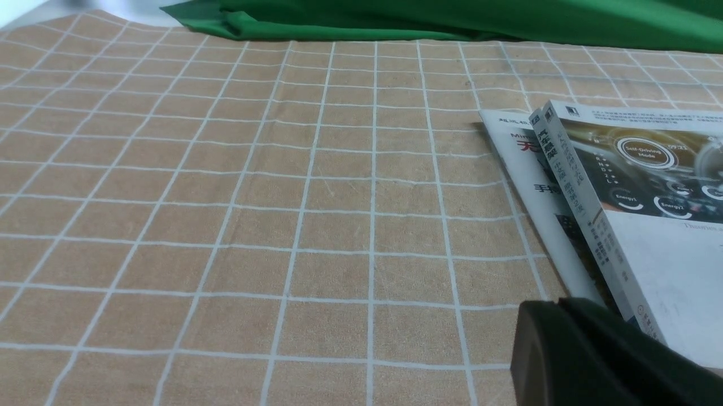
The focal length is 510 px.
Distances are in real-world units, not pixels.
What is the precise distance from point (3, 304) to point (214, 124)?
0.739 feet

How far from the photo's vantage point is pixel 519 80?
0.541 metres

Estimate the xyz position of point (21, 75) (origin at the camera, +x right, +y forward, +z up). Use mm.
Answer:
(-355, 530, 139)

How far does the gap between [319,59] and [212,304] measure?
14.27 inches

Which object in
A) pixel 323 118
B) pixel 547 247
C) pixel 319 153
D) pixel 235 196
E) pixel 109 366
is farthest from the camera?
pixel 323 118

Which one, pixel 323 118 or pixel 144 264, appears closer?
pixel 144 264

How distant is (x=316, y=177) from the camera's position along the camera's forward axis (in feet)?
1.313

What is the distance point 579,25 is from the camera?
603mm

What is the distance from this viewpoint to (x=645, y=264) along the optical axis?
0.276 m

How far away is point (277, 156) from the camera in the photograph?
1.384ft

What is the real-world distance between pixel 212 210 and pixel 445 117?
0.235m

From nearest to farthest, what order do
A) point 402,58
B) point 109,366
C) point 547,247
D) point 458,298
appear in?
1. point 109,366
2. point 458,298
3. point 547,247
4. point 402,58

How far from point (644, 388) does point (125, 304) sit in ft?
0.924

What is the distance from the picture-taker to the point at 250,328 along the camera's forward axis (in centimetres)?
28.4

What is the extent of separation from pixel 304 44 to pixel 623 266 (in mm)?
457

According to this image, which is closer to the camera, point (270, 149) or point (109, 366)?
point (109, 366)

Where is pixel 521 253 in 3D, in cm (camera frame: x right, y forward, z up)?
(10.3, 33.6, -2.9)

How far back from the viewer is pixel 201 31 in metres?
0.638

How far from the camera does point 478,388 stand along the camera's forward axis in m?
0.257

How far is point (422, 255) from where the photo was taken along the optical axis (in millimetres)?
334

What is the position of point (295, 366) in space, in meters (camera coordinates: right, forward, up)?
(-0.036, 0.266, -0.082)

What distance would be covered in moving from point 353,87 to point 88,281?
1.036 ft

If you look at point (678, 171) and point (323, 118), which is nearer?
point (678, 171)
